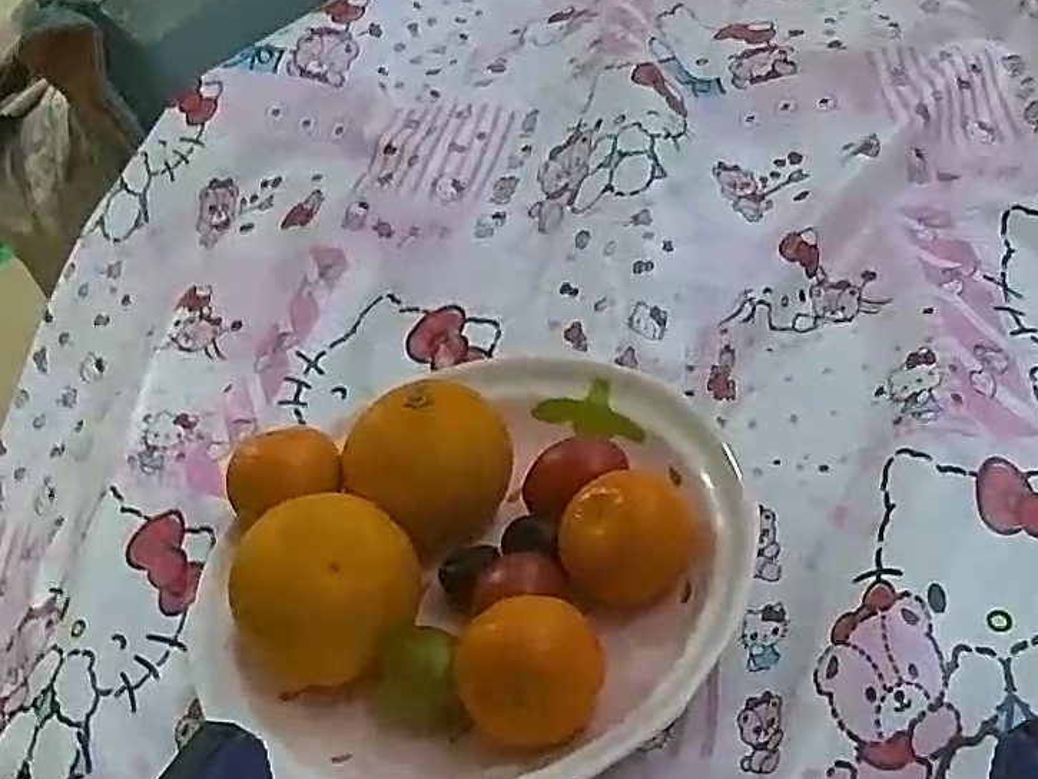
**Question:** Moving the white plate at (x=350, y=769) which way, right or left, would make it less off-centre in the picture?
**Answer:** right

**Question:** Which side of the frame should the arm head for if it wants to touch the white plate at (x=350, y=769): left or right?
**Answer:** left

